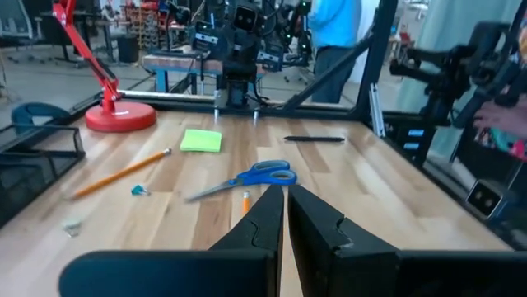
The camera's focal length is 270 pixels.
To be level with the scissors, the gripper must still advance 311 mm.
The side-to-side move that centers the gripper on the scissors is 4 mm to the left.
